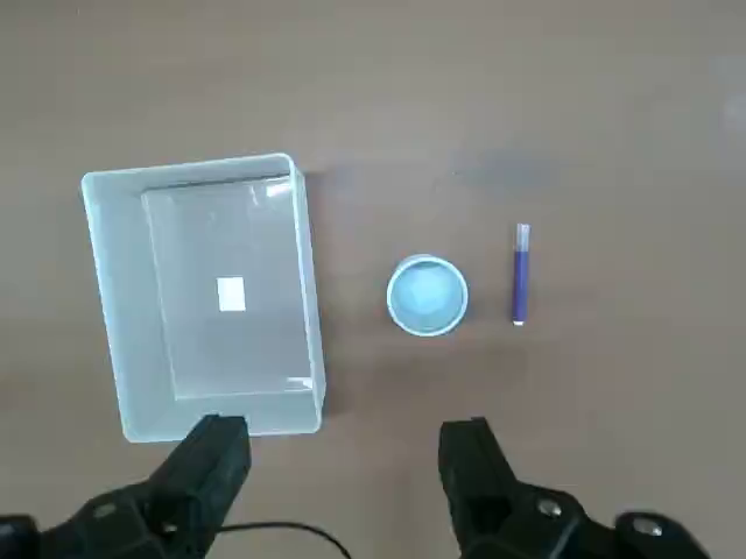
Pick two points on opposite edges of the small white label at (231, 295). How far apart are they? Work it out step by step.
Actual span ≈ 4.6 cm
Edge pixels: (230, 278), (232, 311)
Apparent span = √((232 - 230)² + (311 - 278)²) = 33 px
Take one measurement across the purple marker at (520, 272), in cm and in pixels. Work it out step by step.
Actual span ≈ 13.3 cm
Edge pixels: (519, 325), (522, 224)
Apparent span = √((522 - 519)² + (325 - 224)²) = 101 px
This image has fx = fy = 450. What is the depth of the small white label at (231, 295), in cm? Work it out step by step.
Distance = focal length × actual span / apparent span = 450 × 4.6 / 33 = 62.7 cm
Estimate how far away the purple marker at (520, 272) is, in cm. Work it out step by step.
Distance = focal length × actual span / apparent span = 450 × 13.3 / 101 = 59.3 cm
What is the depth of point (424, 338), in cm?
60.9
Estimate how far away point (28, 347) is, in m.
0.635
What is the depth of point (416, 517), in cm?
64.8
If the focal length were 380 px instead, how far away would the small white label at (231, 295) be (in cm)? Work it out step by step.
Distance = focal length × actual span / apparent span = 380 × 4.6 / 33 = 53.0 cm
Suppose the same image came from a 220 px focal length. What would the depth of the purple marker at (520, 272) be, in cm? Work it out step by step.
Distance = focal length × actual span / apparent span = 220 × 13.3 / 101 = 29.0 cm
